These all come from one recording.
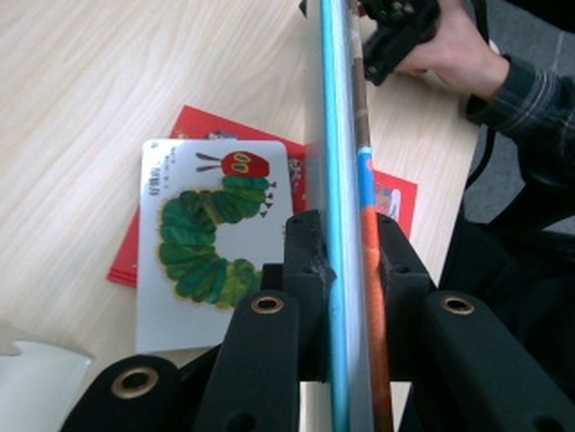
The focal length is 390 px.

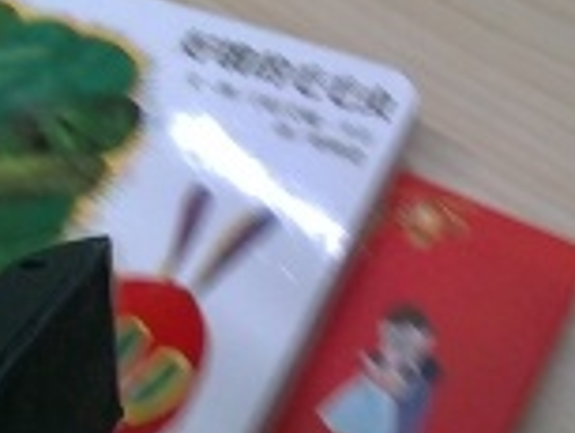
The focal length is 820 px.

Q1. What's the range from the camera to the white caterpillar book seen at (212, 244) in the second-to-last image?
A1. 13.2 inches

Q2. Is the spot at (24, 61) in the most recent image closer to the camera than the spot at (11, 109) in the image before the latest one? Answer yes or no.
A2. Yes

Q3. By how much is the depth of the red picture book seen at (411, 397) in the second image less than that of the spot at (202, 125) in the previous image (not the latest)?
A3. 8.9 inches

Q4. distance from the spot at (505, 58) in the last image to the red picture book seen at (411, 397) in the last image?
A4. 4.0 inches

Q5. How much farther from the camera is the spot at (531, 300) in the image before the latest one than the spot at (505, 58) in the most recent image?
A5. 8.3 inches

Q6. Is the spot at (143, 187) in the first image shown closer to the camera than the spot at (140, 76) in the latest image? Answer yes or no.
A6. No

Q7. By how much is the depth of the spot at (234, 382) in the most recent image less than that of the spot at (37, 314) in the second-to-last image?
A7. 6.5 inches

